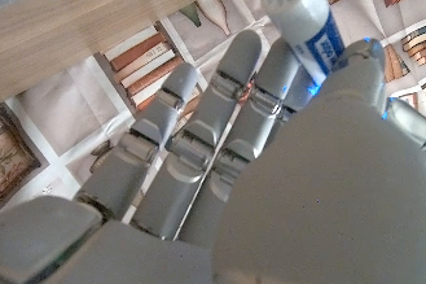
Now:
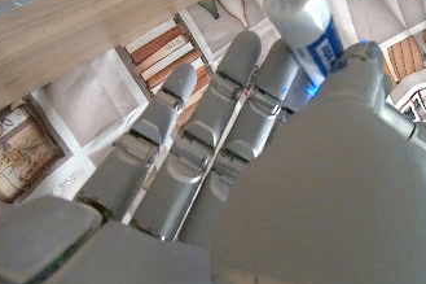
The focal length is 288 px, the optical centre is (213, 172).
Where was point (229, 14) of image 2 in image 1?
[211, 22]
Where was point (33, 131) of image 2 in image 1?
[7, 140]
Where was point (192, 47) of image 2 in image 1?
[173, 54]
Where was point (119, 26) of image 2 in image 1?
[97, 33]
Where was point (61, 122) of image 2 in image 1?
[37, 131]
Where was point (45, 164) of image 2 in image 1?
[20, 174]
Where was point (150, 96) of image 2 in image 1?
[133, 103]
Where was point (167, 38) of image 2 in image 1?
[147, 45]
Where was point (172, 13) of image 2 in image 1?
[153, 20]
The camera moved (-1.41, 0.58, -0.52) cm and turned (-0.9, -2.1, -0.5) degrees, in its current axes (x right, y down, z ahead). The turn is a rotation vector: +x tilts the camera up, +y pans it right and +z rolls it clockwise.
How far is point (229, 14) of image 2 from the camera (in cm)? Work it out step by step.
In image 1: (211, 22)
Lens distortion: small, but non-square pixels can throw off triangulation
Depth by eye ≈ 62.9 cm
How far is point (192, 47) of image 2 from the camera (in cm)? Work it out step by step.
In image 1: (173, 54)
Lens distortion: small, but non-square pixels can throw off triangulation
Depth by eye ≈ 59.8 cm
